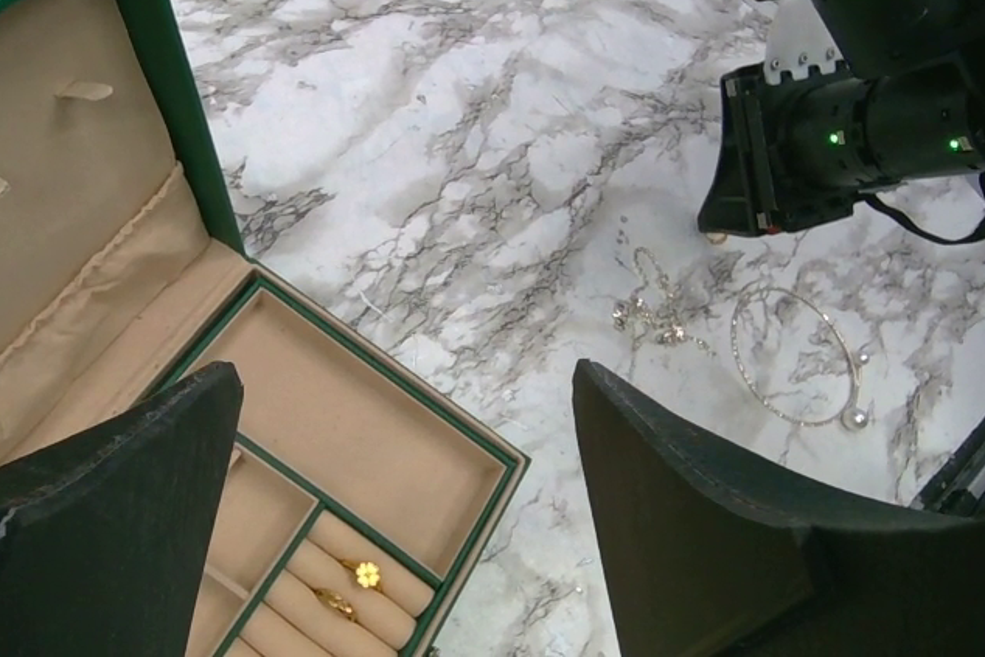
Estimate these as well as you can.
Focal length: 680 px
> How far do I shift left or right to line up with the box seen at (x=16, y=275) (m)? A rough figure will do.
0.14 m left
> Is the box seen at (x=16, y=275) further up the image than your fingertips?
yes
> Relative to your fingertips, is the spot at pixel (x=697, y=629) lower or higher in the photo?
lower
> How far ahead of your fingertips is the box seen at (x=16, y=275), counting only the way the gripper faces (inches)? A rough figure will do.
3 in
